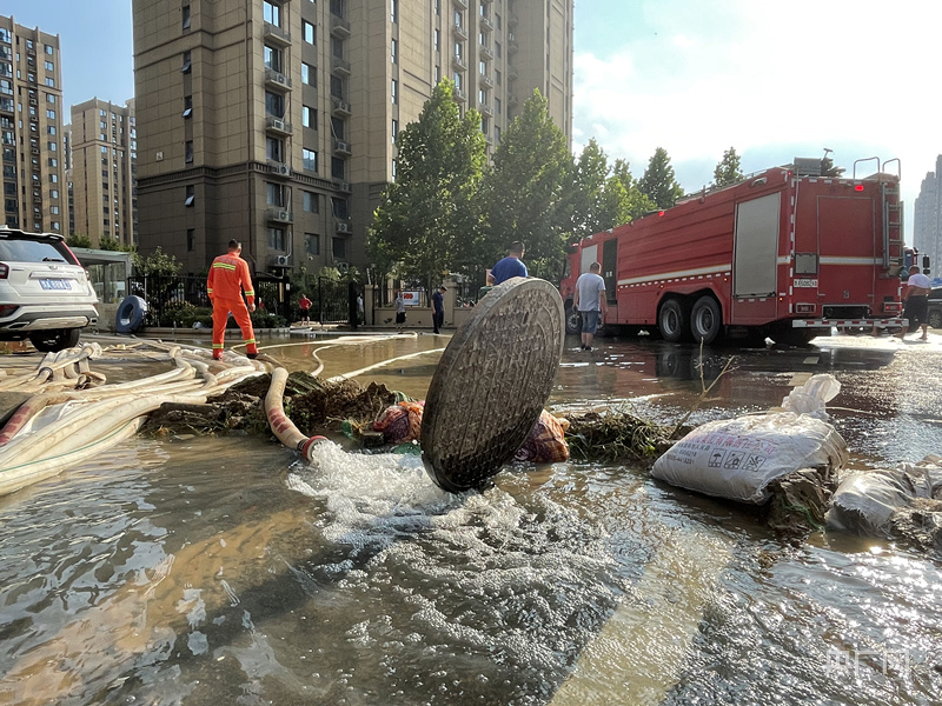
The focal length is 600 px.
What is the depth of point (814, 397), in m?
3.559
